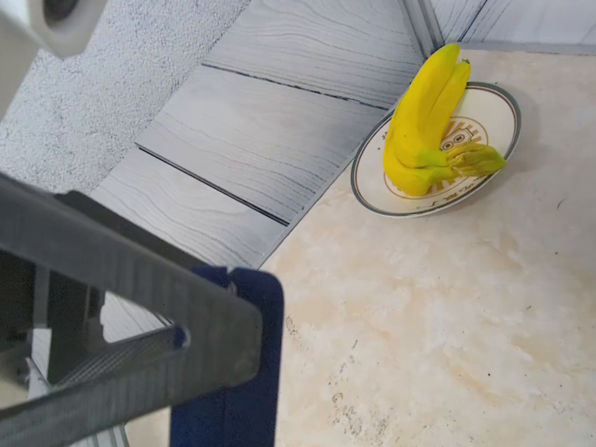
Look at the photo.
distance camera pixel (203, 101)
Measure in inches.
21.9 in
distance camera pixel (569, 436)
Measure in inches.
11.9 in
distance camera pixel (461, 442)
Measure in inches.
13.2 in
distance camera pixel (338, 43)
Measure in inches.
24.3 in
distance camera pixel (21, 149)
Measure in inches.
18.4 in
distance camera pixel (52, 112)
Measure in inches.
18.6 in
